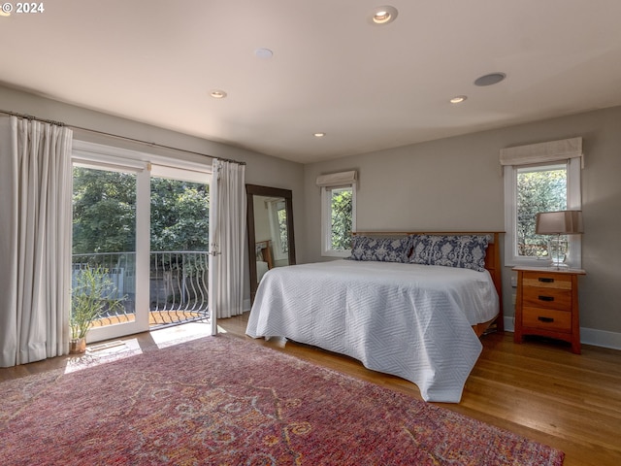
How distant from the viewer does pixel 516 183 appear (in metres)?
3.62

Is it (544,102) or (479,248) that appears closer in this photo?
(544,102)

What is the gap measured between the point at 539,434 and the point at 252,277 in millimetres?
3579

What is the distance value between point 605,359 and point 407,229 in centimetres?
238

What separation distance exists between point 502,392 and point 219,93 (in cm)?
320

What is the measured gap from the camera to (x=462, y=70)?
2.40m

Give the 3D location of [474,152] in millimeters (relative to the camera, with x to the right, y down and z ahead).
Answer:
(2010, -979, 3885)

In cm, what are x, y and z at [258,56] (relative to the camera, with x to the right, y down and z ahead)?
(-36, -123, 222)

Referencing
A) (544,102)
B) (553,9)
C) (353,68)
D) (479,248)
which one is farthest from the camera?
(479,248)

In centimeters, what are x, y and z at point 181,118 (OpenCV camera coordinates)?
(-139, -123, 343)

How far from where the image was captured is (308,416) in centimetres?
187

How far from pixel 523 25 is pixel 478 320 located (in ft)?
7.16

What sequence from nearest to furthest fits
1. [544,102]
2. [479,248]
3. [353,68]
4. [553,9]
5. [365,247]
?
[553,9]
[353,68]
[544,102]
[479,248]
[365,247]

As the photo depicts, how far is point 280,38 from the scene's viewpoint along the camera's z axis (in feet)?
6.59

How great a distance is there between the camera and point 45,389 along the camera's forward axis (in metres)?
2.18

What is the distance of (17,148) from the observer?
2631 millimetres

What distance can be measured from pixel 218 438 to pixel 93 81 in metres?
2.78

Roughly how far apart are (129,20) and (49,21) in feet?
1.56

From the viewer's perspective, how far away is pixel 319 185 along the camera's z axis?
534 cm

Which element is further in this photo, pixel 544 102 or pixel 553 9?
pixel 544 102

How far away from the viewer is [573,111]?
3189mm

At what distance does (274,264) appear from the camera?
4949mm

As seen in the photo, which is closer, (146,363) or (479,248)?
(146,363)
